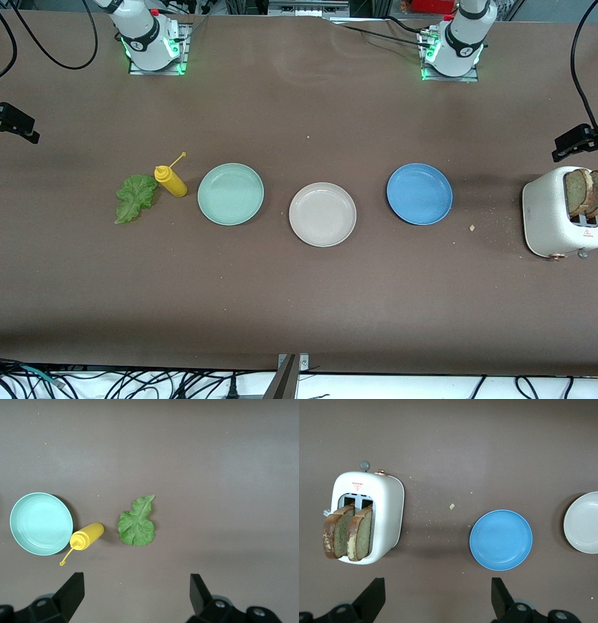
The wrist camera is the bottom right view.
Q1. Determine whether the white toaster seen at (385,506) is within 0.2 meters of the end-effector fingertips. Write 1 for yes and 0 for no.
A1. 0

